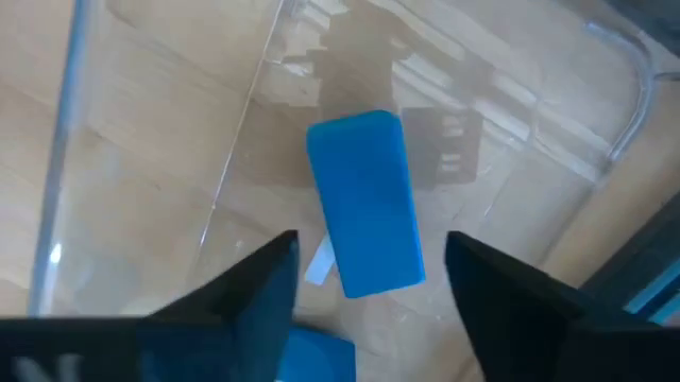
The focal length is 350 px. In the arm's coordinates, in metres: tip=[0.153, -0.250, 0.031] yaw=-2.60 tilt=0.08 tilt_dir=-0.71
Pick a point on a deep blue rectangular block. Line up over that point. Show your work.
Deep blue rectangular block: at (367, 202)
Where the gripper would land: (370, 232)
Offset right in the picture: about -0.001 m
Offset up in the picture: about 0.011 m
Picture right, in the arm's axes = (cos(yaw), sin(yaw)) = (cos(-2.60), sin(-2.60)) = (-0.857, -0.516)
Picture up, in the arm's axes = (-sin(yaw), cos(yaw)) = (0.516, -0.857)
Move = offset right * picture right + offset up * picture up = -0.001 * (-0.857, -0.516) + 0.011 * (0.516, -0.857) = (0.007, -0.009) m
New position = tip + move = (0.153, -0.250) + (0.007, -0.009) = (0.160, -0.259) m
Length of the move = sqrt(0.007^2 + (-0.009)^2) = 0.011 m
Lined up to begin with (within 0.02 m)? 0.011 < 0.02, so yes
